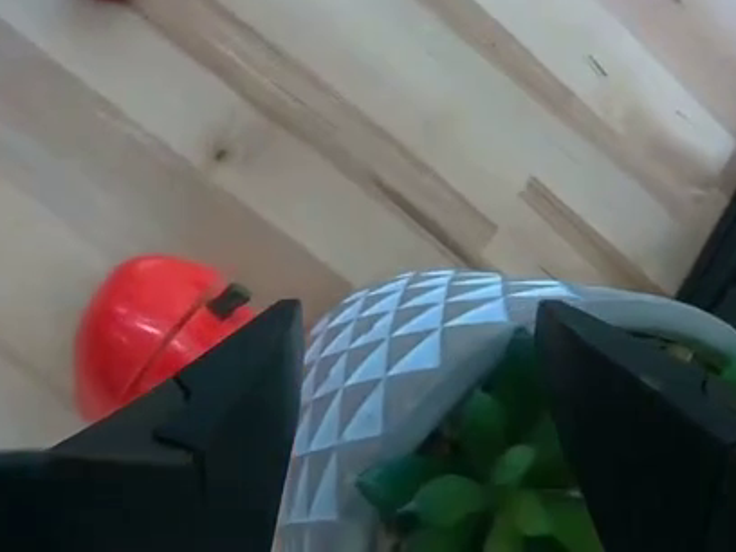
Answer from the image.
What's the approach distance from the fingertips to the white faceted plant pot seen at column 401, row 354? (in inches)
0.7 in
